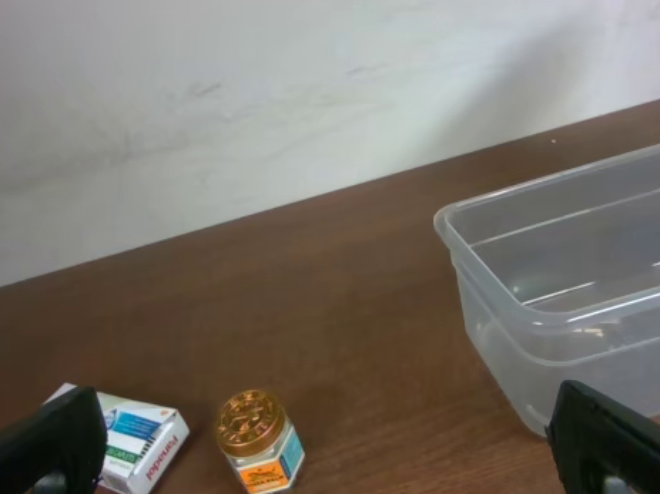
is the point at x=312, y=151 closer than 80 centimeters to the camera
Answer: yes
